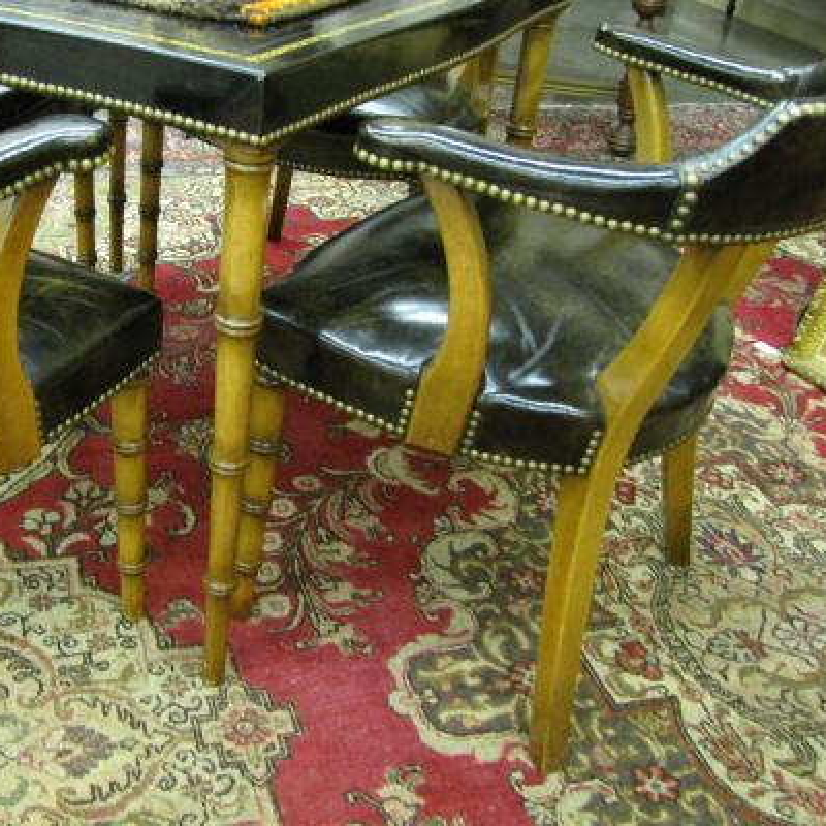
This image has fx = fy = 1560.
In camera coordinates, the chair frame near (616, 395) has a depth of 5 feet.
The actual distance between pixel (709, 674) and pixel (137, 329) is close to 3 feet.
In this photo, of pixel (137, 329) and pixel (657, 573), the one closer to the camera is pixel (137, 329).
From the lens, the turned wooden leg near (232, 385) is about 6 feet away.
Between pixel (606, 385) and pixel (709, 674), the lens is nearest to pixel (606, 385).
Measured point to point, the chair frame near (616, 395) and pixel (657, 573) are 2 feet apart.
